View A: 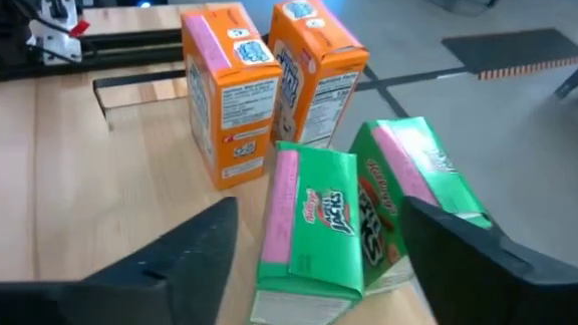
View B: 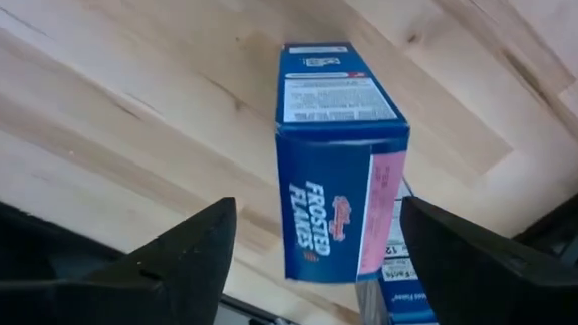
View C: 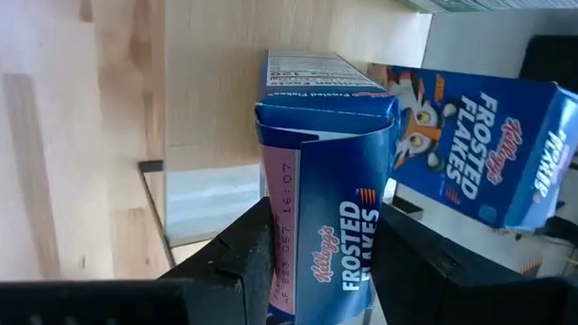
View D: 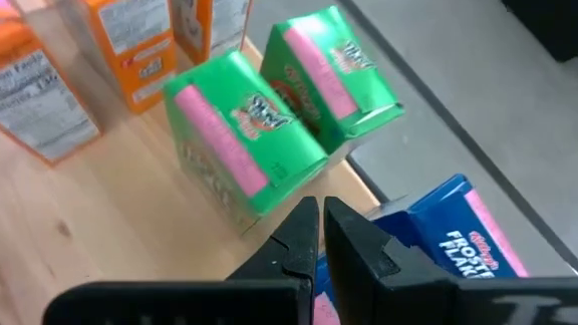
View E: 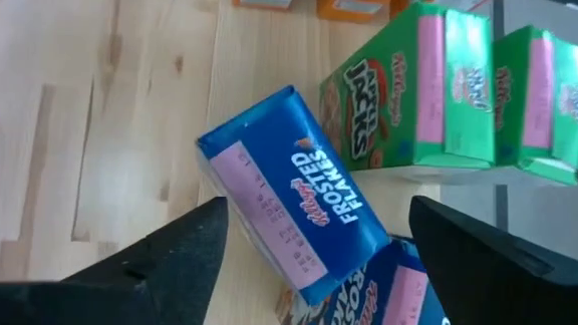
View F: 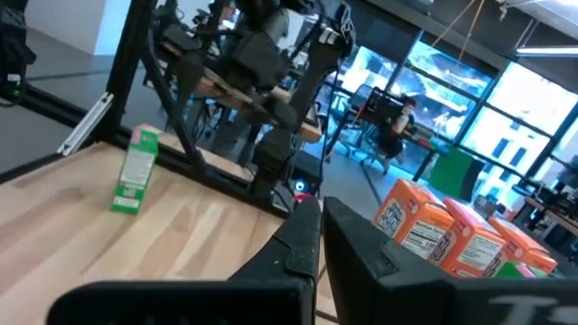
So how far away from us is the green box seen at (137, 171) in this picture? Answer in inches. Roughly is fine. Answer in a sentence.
The image puts the green box seen at (137, 171) at a depth of 20 in.
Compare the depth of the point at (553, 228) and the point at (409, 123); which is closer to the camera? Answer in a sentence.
Between the point at (553, 228) and the point at (409, 123), the lens is nearest to the point at (553, 228).
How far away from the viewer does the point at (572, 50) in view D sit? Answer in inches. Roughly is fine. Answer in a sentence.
The point at (572, 50) in view D lies at roughly 75 in from the camera.
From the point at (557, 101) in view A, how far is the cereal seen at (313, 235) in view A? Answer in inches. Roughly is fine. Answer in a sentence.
The Euclidean distance from the point at (557, 101) in view A to the cereal seen at (313, 235) in view A measures 109 in.
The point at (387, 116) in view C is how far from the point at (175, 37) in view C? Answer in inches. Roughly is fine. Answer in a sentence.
The point at (387, 116) in view C lies at a distance from the point at (175, 37) in view C of about 5 in.
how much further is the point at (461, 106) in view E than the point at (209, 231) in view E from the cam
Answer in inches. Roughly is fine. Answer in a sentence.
The camera's distance to the point at (461, 106) in view E is greater than its distance to the point at (209, 231) in view E by 2 in.
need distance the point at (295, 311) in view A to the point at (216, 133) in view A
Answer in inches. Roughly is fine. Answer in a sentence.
In the real scene, the point at (295, 311) in view A and the point at (216, 133) in view A are separated by 5 in, point to point.
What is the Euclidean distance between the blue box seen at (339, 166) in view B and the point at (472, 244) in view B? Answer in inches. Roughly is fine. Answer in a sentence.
The estimated distance from the point at (472, 244) in view B to the blue box seen at (339, 166) in view B is 2 in.
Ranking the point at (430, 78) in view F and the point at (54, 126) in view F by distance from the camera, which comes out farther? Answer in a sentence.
Ranking the point at (430, 78) in view F and the point at (54, 126) in view F by depth, the farther comes out as the point at (430, 78) in view F.
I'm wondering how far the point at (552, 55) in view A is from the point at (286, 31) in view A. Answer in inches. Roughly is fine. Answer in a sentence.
distance from the point at (286, 31) in view A to the point at (552, 55) in view A is roughly 125 in
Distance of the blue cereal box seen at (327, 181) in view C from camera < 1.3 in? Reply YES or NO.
NO.
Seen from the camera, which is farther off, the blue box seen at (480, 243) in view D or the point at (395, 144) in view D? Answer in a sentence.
Comparing the point at (395, 144) in view D and the blue box seen at (480, 243) in view D, the more distant object is the point at (395, 144) in view D.
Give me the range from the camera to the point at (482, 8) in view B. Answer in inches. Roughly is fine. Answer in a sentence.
Looking through the camera, the point at (482, 8) in view B is about 7 in away.
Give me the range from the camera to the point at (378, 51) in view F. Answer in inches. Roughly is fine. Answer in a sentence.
The distance from the camera to the point at (378, 51) in view F is 177 in.
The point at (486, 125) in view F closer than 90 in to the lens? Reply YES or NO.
NO.
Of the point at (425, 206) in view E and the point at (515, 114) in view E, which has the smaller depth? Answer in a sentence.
In the comparison between the point at (425, 206) in view E and the point at (515, 114) in view E, the closer to the camera is the point at (425, 206) in view E.
